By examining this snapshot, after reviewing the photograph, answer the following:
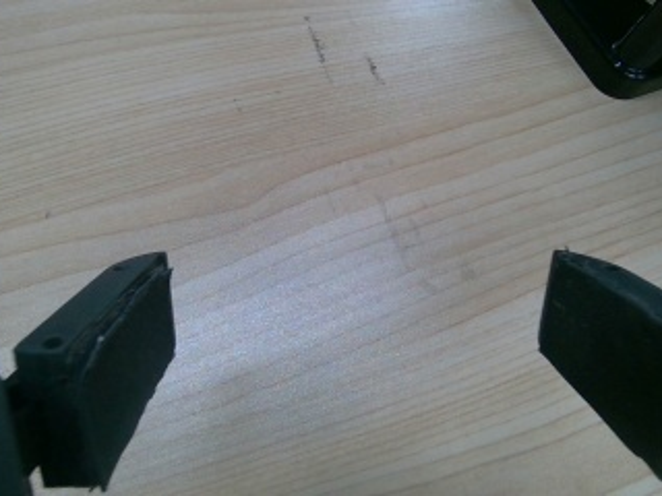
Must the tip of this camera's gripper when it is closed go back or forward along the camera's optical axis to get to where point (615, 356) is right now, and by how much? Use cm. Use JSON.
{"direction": "back", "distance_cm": 3.4}

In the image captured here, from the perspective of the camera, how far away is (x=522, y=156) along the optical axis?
7.53 inches

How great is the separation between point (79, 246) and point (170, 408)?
2.71 inches

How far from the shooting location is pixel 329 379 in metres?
0.152

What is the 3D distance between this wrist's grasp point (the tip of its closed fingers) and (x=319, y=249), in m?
0.056

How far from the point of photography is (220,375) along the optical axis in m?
0.149

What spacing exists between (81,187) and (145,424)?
9.4 cm

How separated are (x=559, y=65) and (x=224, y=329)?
19.1 centimetres

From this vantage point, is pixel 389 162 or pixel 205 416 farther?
pixel 389 162

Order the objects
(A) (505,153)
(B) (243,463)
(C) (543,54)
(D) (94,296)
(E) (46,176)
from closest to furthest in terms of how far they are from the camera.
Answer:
(D) (94,296), (B) (243,463), (E) (46,176), (A) (505,153), (C) (543,54)

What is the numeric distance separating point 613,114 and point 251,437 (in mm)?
201

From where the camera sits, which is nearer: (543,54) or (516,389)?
(516,389)

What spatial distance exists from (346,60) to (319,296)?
111mm

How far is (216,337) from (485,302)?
0.318 ft

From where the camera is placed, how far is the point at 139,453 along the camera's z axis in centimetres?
13.8

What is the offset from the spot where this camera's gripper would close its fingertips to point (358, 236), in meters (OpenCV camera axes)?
(0.007, -0.012, 0.058)

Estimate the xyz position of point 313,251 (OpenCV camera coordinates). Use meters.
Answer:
(-0.007, 0.001, 0.168)

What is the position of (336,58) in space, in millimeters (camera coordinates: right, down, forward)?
(2, -86, 203)

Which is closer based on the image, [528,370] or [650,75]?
[528,370]

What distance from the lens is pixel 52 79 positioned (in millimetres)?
187

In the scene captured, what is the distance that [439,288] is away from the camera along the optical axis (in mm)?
167

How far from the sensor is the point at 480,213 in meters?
0.179

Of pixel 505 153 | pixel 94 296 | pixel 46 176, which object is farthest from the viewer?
pixel 505 153

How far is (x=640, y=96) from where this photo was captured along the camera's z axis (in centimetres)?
20.8

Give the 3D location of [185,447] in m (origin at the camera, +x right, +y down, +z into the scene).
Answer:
(-0.047, 0.064, 0.140)

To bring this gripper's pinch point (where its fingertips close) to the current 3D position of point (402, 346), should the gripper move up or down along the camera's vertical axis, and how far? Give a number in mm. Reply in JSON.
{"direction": "down", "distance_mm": 27}

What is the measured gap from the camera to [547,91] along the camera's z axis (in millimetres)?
205
